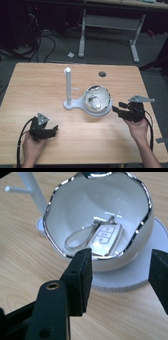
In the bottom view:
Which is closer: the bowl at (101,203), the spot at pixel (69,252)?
the spot at pixel (69,252)
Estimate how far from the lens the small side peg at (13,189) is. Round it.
0.22 meters
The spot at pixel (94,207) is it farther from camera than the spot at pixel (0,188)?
no
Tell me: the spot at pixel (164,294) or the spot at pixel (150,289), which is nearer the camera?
the spot at pixel (164,294)
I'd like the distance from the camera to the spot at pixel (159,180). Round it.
0.34 meters
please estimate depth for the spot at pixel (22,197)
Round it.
0.43 meters
